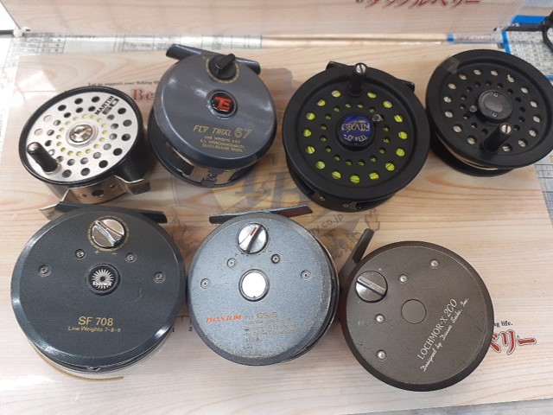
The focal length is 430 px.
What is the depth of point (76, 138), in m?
0.239
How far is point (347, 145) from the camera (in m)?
0.241
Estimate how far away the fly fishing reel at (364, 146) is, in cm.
26.8
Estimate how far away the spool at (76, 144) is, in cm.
26.1
